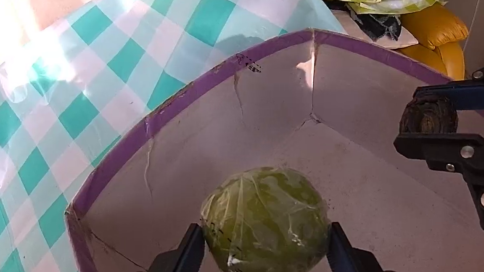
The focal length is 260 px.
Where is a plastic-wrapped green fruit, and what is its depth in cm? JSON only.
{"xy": [265, 221], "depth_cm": 9.5}
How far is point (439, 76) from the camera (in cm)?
16.1
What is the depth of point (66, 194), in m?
0.254
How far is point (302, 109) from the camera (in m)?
0.278
